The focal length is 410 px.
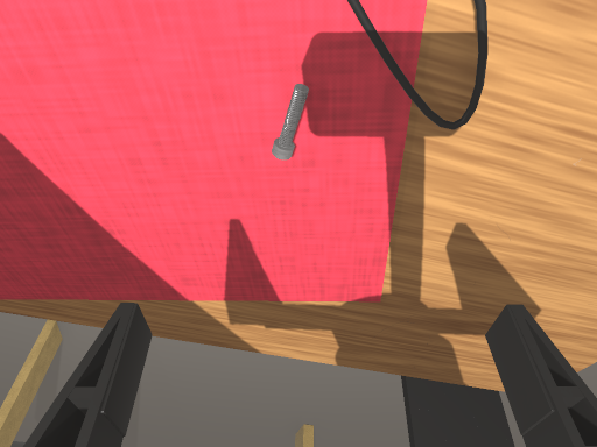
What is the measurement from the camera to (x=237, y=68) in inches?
6.27

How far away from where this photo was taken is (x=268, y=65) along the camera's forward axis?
0.519 feet

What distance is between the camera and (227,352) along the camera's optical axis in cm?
221.1

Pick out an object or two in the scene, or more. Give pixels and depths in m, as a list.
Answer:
- bolt [289,123]: 0.168 m

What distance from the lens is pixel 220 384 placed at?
2.543 m

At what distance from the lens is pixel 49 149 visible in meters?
0.193

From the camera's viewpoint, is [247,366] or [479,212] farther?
[247,366]

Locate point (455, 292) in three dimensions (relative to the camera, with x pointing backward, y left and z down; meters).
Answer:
(-0.266, -0.103, 0.045)

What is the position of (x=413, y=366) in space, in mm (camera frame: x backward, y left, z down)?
(-346, -98, 122)

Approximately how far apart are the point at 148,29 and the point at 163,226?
0.109 m

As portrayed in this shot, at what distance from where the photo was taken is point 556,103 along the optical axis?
16.6 centimetres

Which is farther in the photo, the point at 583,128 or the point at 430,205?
the point at 430,205

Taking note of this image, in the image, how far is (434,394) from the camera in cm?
141.1

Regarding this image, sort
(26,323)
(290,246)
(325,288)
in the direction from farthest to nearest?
(26,323), (325,288), (290,246)

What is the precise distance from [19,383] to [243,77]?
2200 millimetres

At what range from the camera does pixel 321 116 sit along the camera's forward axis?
173 mm

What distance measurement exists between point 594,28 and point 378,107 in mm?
79

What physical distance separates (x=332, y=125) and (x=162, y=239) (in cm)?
12.3
